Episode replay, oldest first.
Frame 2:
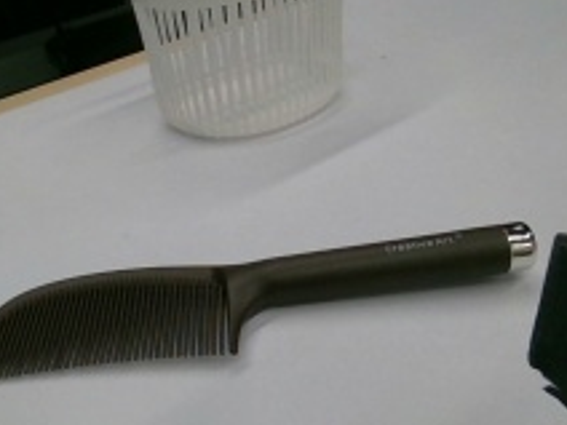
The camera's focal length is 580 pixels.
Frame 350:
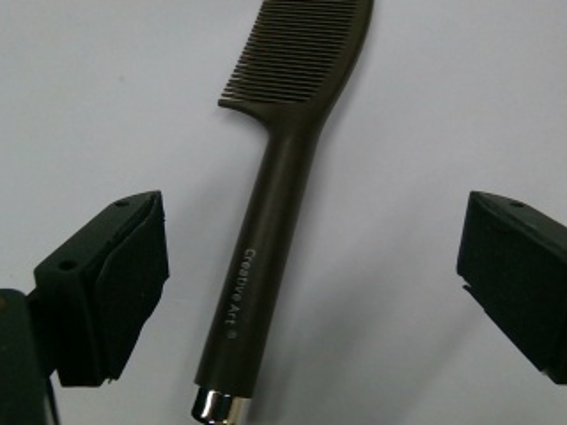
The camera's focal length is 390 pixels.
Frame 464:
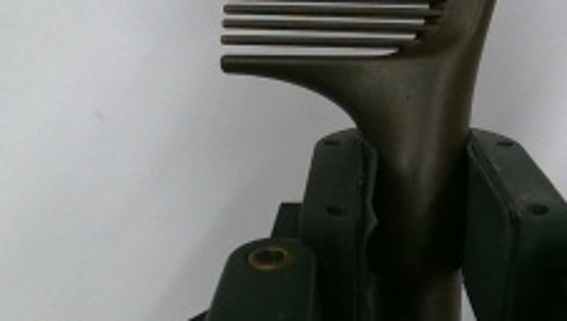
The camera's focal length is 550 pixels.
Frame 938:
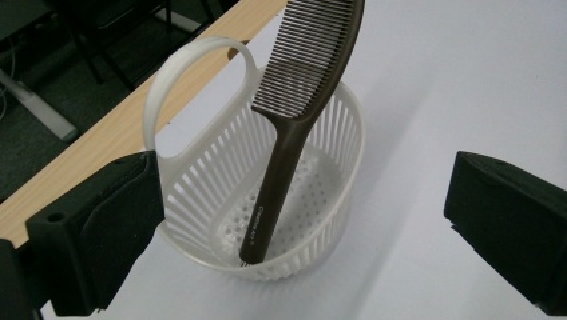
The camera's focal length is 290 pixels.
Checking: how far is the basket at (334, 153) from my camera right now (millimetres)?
~241 millimetres
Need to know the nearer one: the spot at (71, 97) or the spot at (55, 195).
the spot at (55, 195)
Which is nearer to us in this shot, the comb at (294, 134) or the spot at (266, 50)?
the comb at (294, 134)
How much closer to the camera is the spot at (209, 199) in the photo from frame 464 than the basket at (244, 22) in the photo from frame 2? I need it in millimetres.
152 millimetres
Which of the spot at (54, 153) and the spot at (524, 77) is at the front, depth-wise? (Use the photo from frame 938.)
the spot at (524, 77)
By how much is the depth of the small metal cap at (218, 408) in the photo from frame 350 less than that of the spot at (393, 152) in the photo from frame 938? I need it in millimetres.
154 millimetres
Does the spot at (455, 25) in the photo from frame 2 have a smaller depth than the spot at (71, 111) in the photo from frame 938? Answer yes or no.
yes
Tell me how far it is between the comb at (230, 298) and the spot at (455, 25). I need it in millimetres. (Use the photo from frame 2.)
~383 millimetres
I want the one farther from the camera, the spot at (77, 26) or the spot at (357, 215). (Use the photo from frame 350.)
the spot at (77, 26)
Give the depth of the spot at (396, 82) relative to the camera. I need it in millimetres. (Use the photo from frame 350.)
~165 millimetres
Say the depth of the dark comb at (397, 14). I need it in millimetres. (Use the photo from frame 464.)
~95 millimetres
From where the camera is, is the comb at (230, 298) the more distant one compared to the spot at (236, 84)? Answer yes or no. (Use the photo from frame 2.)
no
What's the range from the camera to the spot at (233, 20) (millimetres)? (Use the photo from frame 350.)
~183 millimetres
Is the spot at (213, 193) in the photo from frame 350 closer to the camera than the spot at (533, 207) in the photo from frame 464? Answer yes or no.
no
